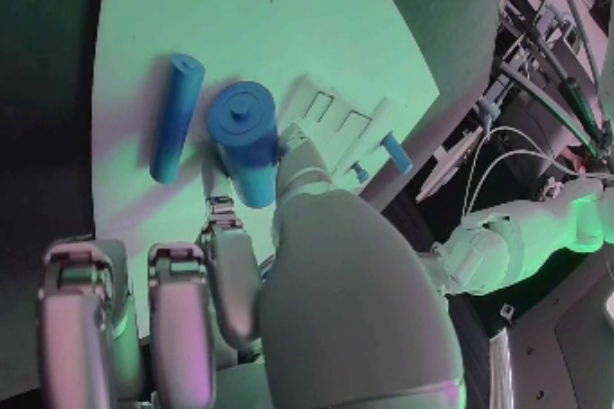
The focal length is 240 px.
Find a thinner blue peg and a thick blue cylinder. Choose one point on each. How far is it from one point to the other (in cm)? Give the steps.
Thinner blue peg: pixel (177, 116), depth ~ 8.9 cm
Thick blue cylinder: pixel (245, 139), depth ~ 10.5 cm
Gap across the image ~ 2.7 cm
Depth gap = 10.5 - 8.9 = 1.6 cm
Distance = sqrt(gap across the image**2 + depth gap**2) = sqrt(2.7**2 + 1.6**2) = 3.1 cm
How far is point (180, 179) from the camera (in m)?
0.14
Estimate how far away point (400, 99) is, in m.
0.23
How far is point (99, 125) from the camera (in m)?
0.08
